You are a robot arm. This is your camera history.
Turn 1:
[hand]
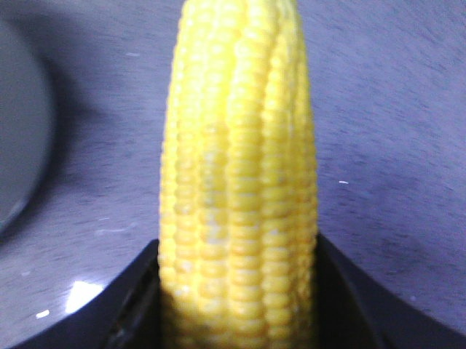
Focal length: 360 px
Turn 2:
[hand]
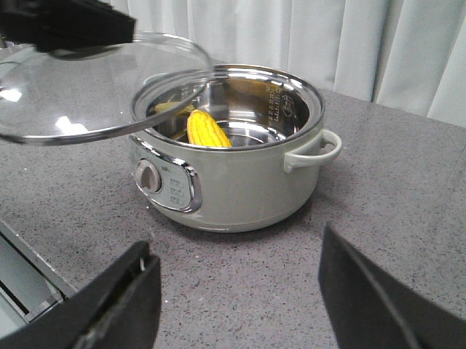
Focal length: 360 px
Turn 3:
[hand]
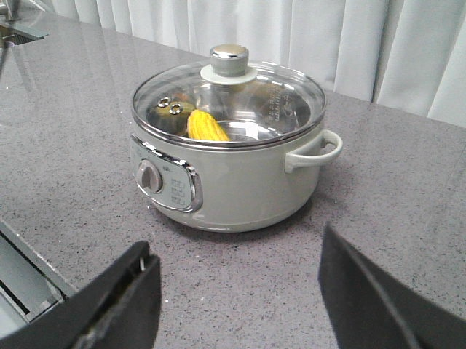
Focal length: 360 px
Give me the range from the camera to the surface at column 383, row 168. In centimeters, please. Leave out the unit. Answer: 55.7
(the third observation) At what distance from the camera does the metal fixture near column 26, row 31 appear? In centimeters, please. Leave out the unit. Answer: 117.6
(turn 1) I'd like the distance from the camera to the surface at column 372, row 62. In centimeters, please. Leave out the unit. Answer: 30.8
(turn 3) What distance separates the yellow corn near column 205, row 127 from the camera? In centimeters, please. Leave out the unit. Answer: 47.2
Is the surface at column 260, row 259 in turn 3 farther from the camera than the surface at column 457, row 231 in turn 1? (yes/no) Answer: yes
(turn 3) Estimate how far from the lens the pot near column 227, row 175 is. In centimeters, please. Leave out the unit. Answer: 36.7
